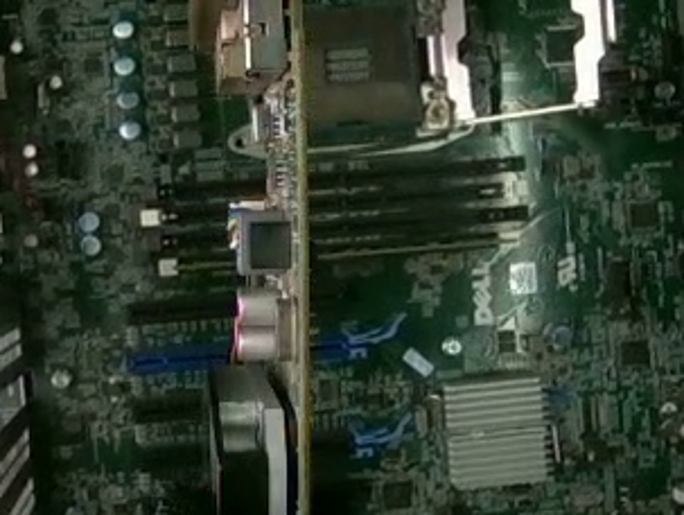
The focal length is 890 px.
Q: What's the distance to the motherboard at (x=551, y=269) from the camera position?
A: About 39.3cm from the camera.
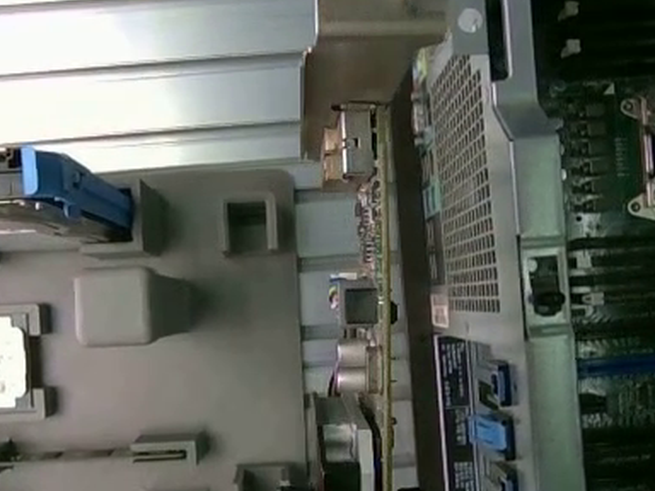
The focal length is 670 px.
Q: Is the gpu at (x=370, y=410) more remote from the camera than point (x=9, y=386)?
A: no
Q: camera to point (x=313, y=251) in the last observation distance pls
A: It's about 39.2cm away.
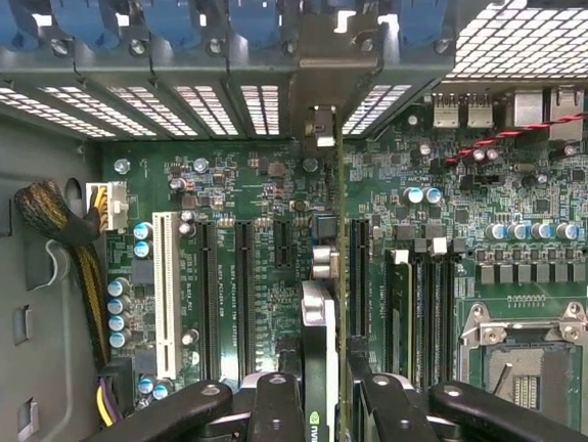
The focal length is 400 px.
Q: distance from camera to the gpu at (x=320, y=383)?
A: Roughly 13.0cm from the viewpoint.
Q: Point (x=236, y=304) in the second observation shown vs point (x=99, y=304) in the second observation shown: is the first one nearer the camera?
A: no
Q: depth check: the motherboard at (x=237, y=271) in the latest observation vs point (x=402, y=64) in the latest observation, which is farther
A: Probably the motherboard at (x=237, y=271) in the latest observation.
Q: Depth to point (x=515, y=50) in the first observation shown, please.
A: Point (x=515, y=50) in the first observation shown sits about 38.8cm away.
